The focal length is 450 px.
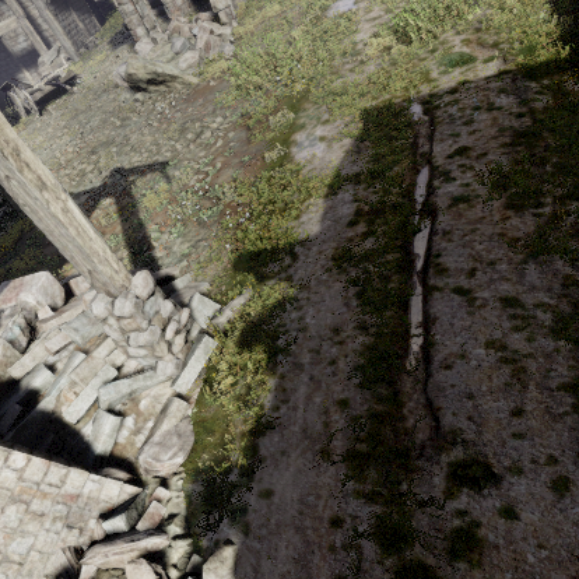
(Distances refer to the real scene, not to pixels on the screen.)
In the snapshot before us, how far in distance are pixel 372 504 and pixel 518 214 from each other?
3.38 meters

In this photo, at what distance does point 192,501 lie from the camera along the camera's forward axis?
4166mm

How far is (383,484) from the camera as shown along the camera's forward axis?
356 cm

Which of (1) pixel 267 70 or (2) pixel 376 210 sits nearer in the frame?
(2) pixel 376 210

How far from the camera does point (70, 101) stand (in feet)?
52.3

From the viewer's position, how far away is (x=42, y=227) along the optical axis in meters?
4.15

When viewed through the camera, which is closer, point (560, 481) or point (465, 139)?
point (560, 481)

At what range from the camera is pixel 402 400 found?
4.01m

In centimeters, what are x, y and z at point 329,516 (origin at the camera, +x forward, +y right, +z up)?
(357, 32, -182)

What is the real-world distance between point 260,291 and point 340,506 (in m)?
2.79

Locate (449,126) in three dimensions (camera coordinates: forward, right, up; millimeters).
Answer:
(6342, 2279, 2316)

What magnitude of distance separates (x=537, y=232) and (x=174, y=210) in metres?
5.53

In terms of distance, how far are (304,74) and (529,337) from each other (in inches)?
282

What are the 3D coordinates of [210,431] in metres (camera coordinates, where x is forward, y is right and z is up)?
(4.60, -0.81, -1.46)

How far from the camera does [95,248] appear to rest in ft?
14.4

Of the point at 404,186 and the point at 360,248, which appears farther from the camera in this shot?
the point at 404,186

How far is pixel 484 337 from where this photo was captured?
409 cm

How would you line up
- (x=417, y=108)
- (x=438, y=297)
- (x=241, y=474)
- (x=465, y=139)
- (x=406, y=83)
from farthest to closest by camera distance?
1. (x=406, y=83)
2. (x=417, y=108)
3. (x=465, y=139)
4. (x=438, y=297)
5. (x=241, y=474)

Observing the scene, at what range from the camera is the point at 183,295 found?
6011 millimetres

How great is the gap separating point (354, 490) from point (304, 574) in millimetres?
714

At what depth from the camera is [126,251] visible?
7581mm

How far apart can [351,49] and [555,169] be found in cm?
561

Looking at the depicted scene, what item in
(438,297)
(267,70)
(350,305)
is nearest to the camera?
(438,297)
